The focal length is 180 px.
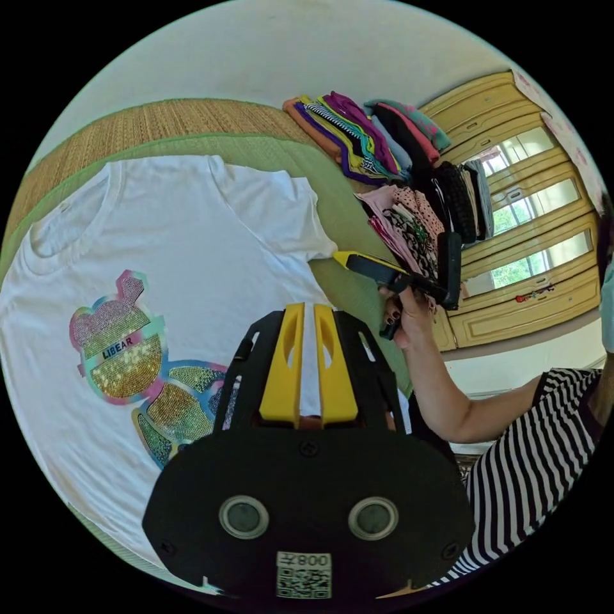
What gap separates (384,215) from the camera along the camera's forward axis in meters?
0.47

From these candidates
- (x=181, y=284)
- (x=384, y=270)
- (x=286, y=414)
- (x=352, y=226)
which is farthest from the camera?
(x=352, y=226)

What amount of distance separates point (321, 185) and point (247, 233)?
0.28 metres

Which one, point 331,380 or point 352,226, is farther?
point 352,226

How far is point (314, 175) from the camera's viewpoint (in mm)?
390

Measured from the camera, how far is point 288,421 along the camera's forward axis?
0.06m

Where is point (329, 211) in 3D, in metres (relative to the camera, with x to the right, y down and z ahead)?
(0.041, -0.233, 0.379)

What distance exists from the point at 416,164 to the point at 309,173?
0.71 metres

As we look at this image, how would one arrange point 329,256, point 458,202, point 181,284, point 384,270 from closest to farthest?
1. point 181,284
2. point 384,270
3. point 329,256
4. point 458,202

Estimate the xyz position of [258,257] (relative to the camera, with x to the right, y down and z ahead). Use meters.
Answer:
(-0.075, -0.078, 0.243)

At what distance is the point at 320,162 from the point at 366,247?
0.30m

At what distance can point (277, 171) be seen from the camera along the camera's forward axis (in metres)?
0.31

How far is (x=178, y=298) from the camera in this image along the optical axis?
0.17 metres

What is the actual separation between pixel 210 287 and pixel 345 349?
7.26 inches

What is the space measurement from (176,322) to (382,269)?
26.7 cm

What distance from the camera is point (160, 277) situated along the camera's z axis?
6.49 inches

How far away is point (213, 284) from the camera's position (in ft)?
0.66

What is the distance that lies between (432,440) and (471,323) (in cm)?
132.6

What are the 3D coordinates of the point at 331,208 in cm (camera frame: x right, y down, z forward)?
(4.8, -24.9, 38.9)

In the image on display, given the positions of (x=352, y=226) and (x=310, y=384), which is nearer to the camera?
(x=310, y=384)

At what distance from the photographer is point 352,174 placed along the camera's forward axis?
1.657ft

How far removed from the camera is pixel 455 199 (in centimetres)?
61.5
